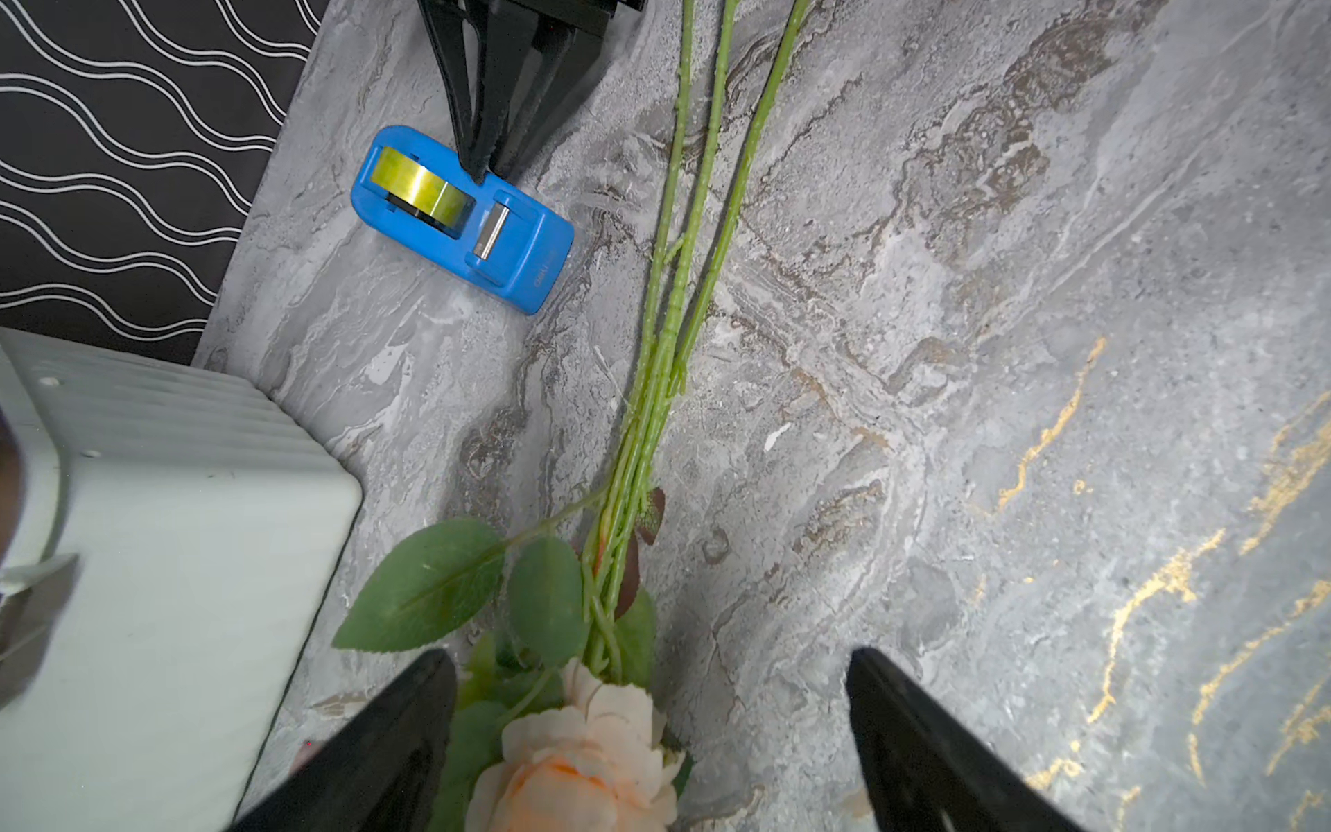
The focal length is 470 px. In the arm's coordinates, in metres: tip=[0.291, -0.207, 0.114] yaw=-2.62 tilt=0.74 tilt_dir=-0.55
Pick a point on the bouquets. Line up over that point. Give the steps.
Bouquets: pixel (666, 338)
Going straight down, the gripper lands at: (760, 567)
Error right in the picture ≈ -0.031 m
Error up in the picture ≈ 0.088 m
Picture right, in the arm's axes = (cos(yaw), sin(yaw)) = (cos(-2.62), sin(-2.62)) = (-0.867, -0.498)
Picture up, in the arm's axes = (-sin(yaw), cos(yaw)) = (0.498, -0.867)
Move = error right × picture right + error up × picture up = -0.031 × (-0.867, -0.498) + 0.088 × (0.498, -0.867) = (0.071, -0.061) m
Goal = tip + move = (0.291, -0.207) + (0.071, -0.061) = (0.362, -0.268) m
Length of the move = √(0.071² + (-0.061)²) = 0.094 m
Lined up to begin with (within 0.02 m)? 0.094 ≥ 0.02, so no
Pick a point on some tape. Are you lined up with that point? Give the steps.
Tape: pixel (414, 184)
Going straight down, the gripper lands at: (760, 567)
Error right in the picture ≈ -0.139 m
Error up in the picture ≈ 0.158 m
Picture right, in the arm's axes = (cos(yaw), sin(yaw)) = (cos(-2.62), sin(-2.62)) = (-0.867, -0.498)
Picture up, in the arm's axes = (-sin(yaw), cos(yaw)) = (0.498, -0.867)
Move = error right × picture right + error up × picture up = -0.139 × (-0.867, -0.498) + 0.158 × (0.498, -0.867) = (0.199, -0.068) m
Goal = tip + move = (0.291, -0.207) + (0.199, -0.068) = (0.490, -0.275) m
Length of the move = √(0.199² + (-0.068)²) = 0.210 m
Lined up (within 0.02 m)? 0.210 ≥ 0.02, so no
